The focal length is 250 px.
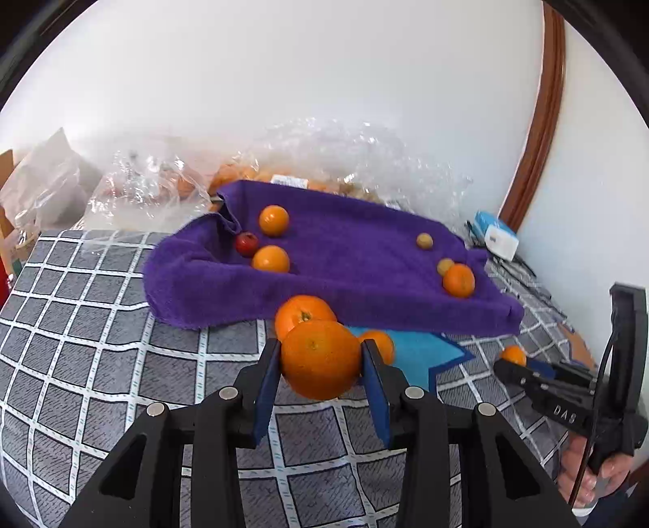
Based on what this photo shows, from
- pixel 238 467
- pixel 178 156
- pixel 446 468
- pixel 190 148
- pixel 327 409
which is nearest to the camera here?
pixel 446 468

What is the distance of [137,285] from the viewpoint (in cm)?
17.4

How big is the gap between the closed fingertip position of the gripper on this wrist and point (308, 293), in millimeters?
55

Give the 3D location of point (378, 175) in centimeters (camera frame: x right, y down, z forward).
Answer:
(10.5, -19.2, 41.5)

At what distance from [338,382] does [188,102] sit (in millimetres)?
504

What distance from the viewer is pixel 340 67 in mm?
335

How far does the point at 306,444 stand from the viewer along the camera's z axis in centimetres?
11.8

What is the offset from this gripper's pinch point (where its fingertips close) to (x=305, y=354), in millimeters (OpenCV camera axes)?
(-6, -4, -28)

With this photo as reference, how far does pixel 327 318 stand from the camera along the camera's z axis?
160 millimetres

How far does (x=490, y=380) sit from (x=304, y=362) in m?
0.193

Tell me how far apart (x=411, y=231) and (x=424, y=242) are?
0.034m

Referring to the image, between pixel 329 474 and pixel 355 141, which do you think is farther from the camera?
pixel 355 141

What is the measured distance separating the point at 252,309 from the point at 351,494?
0.455 feet

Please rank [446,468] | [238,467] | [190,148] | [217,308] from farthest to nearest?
1. [190,148]
2. [217,308]
3. [238,467]
4. [446,468]

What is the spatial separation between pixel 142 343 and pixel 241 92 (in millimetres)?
435

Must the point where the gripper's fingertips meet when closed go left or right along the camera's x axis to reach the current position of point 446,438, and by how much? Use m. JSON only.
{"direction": "right", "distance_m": 0.035}

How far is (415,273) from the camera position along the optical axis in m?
0.284

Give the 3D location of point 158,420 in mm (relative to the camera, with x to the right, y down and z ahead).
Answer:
(-51, 43, 57)

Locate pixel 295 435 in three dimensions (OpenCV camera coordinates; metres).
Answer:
(-0.014, 0.087, 0.122)

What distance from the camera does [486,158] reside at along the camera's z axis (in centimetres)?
48.2

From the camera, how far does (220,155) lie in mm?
404

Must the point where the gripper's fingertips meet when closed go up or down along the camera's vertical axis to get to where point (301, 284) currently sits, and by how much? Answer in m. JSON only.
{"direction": "up", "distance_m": 0.033}

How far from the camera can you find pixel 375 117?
40.7 centimetres

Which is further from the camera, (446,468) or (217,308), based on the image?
(217,308)

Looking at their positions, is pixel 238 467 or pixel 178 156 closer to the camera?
pixel 238 467

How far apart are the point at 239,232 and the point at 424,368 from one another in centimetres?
21.6

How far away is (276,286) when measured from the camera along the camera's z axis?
0.172 metres
